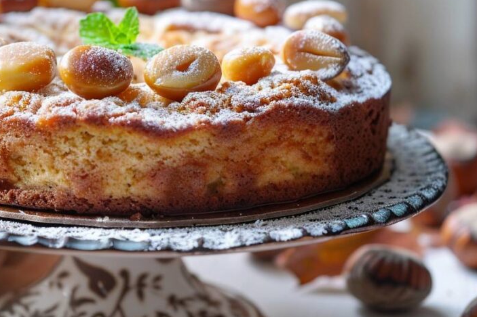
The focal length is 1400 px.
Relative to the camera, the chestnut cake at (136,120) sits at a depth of 19.0 inches.
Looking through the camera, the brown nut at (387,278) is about 22.2 inches away.
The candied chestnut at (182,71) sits 19.5 inches from the camera.
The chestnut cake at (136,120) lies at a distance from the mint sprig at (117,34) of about 2.4 inches.
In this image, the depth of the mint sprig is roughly 21.0 inches.
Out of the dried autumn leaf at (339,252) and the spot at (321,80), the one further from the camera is the dried autumn leaf at (339,252).
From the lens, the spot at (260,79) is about 20.2 inches away.
